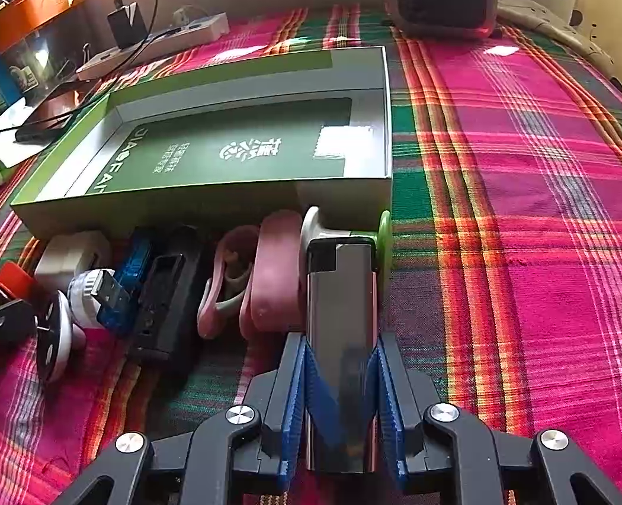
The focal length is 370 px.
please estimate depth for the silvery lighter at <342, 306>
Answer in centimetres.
11.0 centimetres
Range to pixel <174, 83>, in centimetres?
26.2 centimetres
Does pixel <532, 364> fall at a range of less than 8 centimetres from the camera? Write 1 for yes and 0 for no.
0
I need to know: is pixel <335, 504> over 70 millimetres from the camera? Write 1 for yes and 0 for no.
1
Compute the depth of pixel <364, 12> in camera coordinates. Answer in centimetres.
42.1 centimetres
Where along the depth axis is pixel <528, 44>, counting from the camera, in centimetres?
31.2 centimetres
